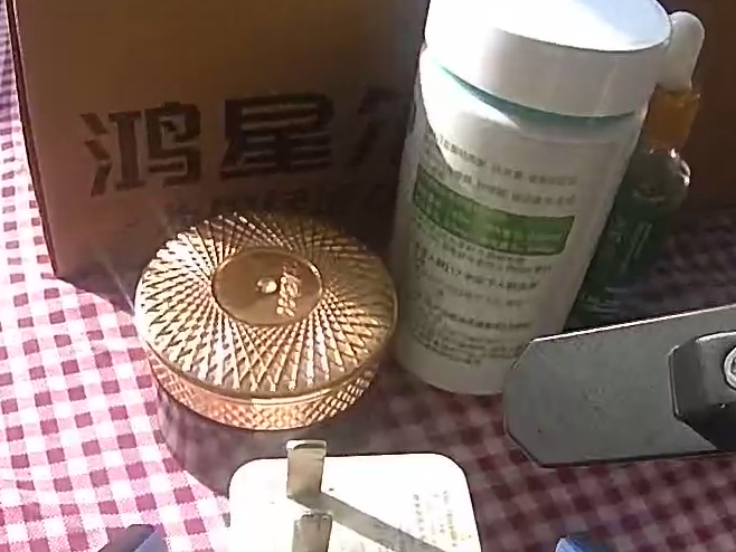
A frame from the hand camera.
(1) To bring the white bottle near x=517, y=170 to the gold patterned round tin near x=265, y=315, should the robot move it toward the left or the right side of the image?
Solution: Left.
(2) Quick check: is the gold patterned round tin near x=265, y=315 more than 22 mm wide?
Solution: Yes.
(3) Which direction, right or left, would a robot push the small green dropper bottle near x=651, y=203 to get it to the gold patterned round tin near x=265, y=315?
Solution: Left.
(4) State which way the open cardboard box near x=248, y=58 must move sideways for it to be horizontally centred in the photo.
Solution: Right.
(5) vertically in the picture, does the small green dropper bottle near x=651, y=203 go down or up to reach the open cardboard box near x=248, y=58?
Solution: Up.
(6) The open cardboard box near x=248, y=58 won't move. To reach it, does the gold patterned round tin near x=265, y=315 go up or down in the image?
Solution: Up.
